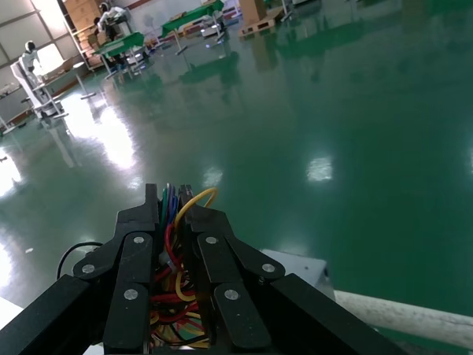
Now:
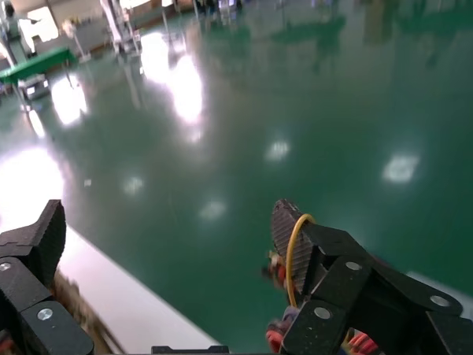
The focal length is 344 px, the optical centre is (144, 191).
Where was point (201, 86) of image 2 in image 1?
[128, 134]
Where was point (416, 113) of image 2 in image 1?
[313, 121]
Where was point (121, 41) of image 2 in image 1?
[42, 107]
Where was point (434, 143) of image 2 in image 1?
[334, 143]
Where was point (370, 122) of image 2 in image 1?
[279, 136]
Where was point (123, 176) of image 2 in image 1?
[68, 235]
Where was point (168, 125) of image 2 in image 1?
[102, 176]
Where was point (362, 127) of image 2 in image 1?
[273, 141]
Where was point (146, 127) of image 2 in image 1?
[81, 183]
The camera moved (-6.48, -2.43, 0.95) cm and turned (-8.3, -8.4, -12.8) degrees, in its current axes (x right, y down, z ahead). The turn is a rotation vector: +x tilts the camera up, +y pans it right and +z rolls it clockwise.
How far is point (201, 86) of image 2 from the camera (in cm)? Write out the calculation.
In image 1: (128, 134)
Lens distortion: small
With the camera's turn undone = (128, 134) rotated by (8.3, 8.4, 12.8) degrees = (198, 84)
Disparity in x = 198 - 201 = -3 px, too small to triangulate
Depth by eye ≈ 403.4 cm
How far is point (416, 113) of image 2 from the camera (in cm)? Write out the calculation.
In image 1: (313, 121)
Lens distortion: small
With the camera's turn undone = (313, 121) rotated by (8.3, 8.4, 12.8) degrees = (408, 109)
Disparity in x = 408 - 416 = -8 px, too small to triangulate
Depth by eye ≈ 241.0 cm
